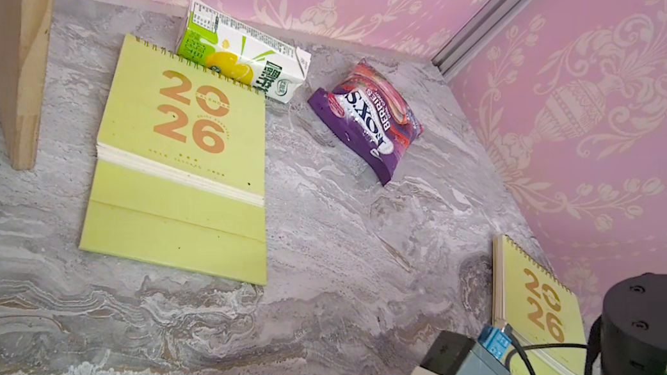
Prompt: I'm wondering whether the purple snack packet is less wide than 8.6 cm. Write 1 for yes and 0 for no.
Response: 0

